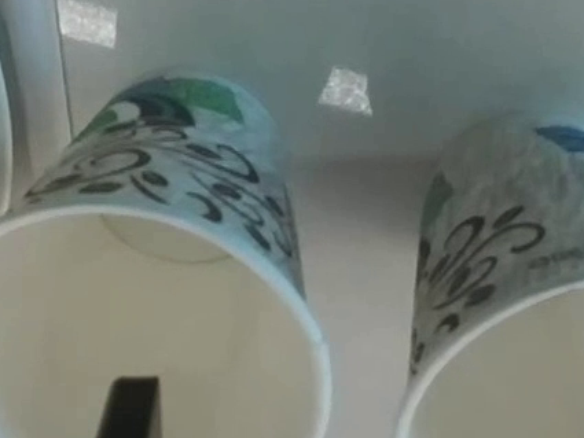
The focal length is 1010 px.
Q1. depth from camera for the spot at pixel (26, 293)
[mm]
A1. It's about 242 millimeters away.

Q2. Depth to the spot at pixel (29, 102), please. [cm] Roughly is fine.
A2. I'd say 29 centimeters.

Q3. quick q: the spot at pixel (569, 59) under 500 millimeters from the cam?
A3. yes

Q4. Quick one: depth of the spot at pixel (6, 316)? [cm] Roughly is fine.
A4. The depth is 23 centimeters.

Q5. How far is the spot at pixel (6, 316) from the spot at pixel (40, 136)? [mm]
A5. Around 80 millimeters, point to point.

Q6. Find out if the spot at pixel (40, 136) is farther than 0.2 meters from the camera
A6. yes

